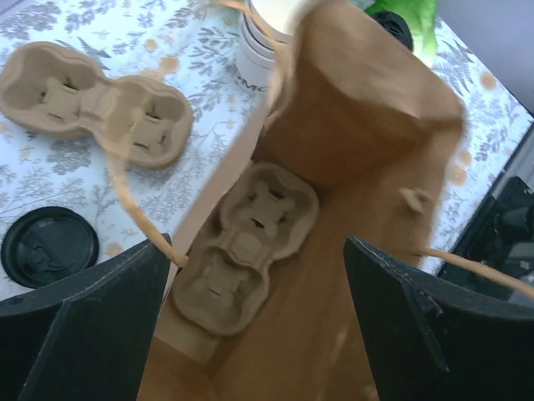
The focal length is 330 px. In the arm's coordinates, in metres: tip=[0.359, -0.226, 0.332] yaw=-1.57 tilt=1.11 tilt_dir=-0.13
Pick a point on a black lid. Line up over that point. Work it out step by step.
Black lid: pixel (51, 244)
Where the gripper would land: (205, 262)
Error right in the picture ≈ -0.172 m
Error up in the picture ≈ 0.017 m
Picture right, in the arm's axes = (cos(yaw), sin(yaw)) = (cos(-1.57), sin(-1.57)) = (0.001, -1.000)
Picture up, in the arm's axes = (-sin(yaw), cos(yaw)) = (1.000, 0.001)
Move = error right × picture right + error up × picture up = -0.172 × (0.001, -1.000) + 0.017 × (1.000, 0.001) = (0.017, 0.172) m
Target = tip + move = (0.359, -0.226) + (0.017, 0.172) = (0.376, -0.054) m
Length of the move = √(0.017² + 0.172²) = 0.173 m
Lined up already (within 0.02 m)? 0.173 ≥ 0.02, so no
